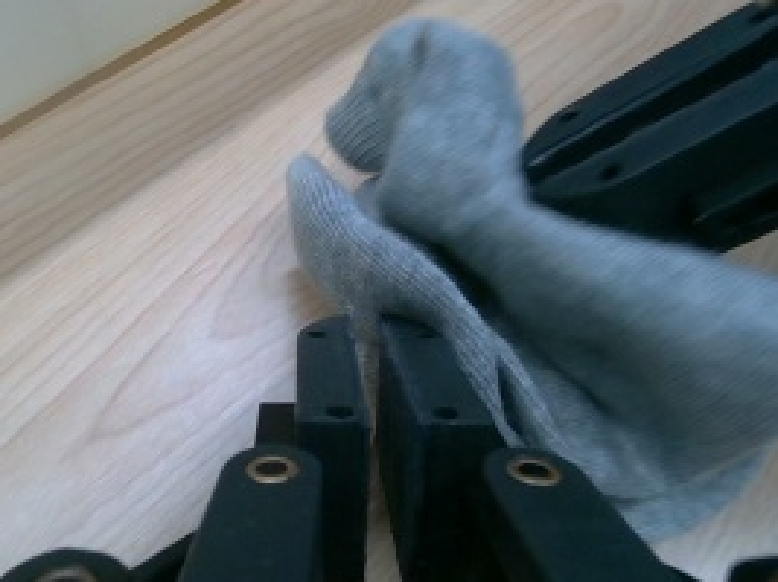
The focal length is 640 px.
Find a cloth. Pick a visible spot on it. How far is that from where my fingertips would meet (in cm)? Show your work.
Where the fingertips would meet: pixel (357, 377), depth ~ 11.4 cm
Cloth: pixel (560, 321), depth ~ 8.3 cm
Forward = object depth - fingertip depth = 8.3 - 11.4 = -3.1 cm
Right of the fingertips ~ 2.4 cm
Down from the fingertips ~ -0.9 cm
Distance = sqrt(forward**2 + right**2 + down**2) = sqrt((-3.1)**2 + 2.4**2 + (-0.9)**2) = 4.0 cm
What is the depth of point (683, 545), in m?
0.102
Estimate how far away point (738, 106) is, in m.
0.085
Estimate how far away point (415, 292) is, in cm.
8.5
